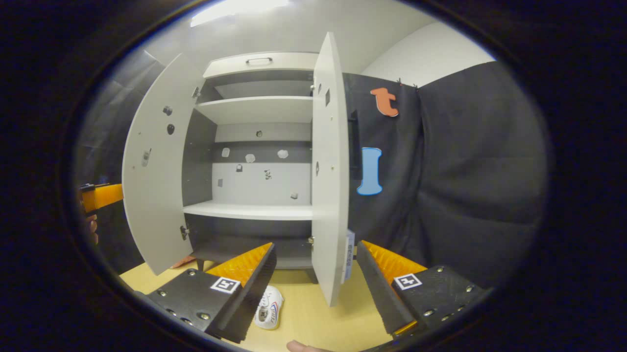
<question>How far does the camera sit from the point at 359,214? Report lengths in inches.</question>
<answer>That's 35.0 inches.</answer>
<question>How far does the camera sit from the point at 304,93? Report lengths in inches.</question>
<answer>That's 27.3 inches.</answer>
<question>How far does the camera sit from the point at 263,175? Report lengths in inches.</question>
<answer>That's 28.9 inches.</answer>
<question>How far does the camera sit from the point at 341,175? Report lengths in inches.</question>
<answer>That's 8.7 inches.</answer>
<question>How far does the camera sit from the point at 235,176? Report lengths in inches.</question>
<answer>That's 27.8 inches.</answer>
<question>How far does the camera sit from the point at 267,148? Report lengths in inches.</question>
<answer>That's 28.8 inches.</answer>
